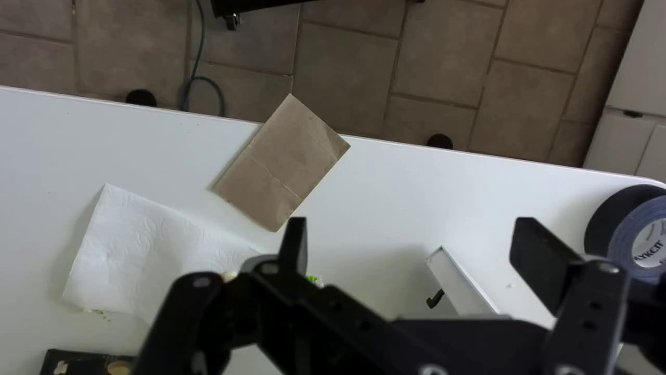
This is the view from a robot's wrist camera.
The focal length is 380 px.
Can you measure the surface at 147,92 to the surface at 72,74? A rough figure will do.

0.20 m

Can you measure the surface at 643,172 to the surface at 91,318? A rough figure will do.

1.37 m

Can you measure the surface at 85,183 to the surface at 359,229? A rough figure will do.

0.37 m

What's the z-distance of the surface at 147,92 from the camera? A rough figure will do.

1.09 m

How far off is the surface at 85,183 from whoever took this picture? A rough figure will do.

0.49 m

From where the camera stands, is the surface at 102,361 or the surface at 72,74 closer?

The surface at 102,361

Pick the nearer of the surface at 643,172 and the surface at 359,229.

The surface at 359,229

